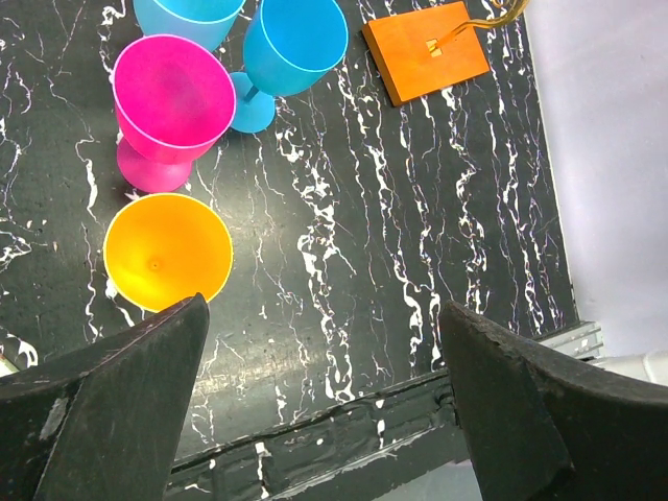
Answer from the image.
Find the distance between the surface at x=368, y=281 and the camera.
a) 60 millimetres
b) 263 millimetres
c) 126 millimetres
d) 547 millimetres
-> d
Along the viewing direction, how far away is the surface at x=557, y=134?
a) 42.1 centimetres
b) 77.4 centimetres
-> b
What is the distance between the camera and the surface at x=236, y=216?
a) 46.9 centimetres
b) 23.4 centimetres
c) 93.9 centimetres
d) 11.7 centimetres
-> a
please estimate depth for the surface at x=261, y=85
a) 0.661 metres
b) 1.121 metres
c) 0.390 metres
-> c
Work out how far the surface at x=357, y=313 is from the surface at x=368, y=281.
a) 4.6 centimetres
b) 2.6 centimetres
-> a
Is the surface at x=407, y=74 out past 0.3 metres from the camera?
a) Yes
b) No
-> a
